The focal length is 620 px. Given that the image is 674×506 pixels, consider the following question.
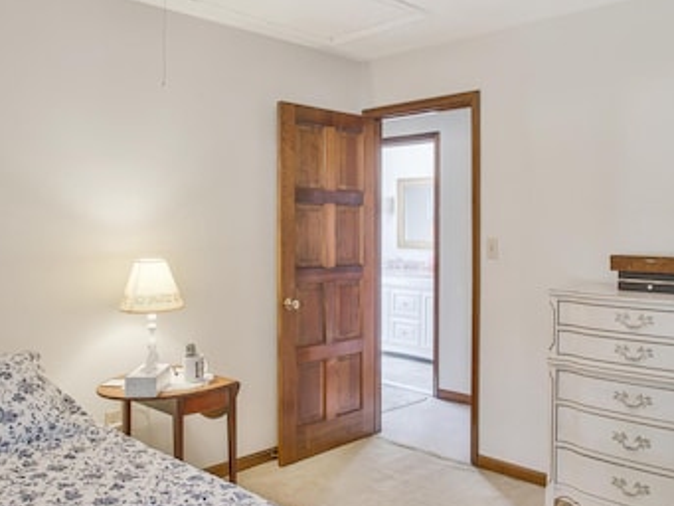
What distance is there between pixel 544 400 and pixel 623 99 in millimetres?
1650

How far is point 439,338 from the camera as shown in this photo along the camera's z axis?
5323 mm

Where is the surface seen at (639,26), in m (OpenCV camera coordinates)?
(1.51, -1.13, 2.93)

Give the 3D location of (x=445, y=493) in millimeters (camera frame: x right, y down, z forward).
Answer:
(585, 1268, 3360)

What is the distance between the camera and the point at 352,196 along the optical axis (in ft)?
13.4

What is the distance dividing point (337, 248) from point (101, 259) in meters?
1.46

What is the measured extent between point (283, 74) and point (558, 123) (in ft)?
5.52

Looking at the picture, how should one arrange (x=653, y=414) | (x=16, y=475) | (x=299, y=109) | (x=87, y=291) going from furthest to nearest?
(x=299, y=109), (x=87, y=291), (x=653, y=414), (x=16, y=475)

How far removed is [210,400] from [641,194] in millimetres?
2310

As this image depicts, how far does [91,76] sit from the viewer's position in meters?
3.07

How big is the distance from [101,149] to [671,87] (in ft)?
9.13

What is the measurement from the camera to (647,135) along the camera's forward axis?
2943mm

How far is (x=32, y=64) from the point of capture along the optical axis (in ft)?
9.46

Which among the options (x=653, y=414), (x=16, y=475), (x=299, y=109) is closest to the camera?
(x=16, y=475)

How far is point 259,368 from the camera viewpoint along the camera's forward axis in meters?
3.80

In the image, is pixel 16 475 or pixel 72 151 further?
pixel 72 151

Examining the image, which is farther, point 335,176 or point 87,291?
point 335,176

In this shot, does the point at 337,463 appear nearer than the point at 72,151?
No

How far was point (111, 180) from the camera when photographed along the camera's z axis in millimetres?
3148

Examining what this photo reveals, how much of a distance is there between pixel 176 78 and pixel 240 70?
41 cm

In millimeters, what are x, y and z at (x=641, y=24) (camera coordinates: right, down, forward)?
(1511, -1132, 2926)

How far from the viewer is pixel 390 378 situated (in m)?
5.92

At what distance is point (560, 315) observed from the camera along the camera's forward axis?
2877 millimetres
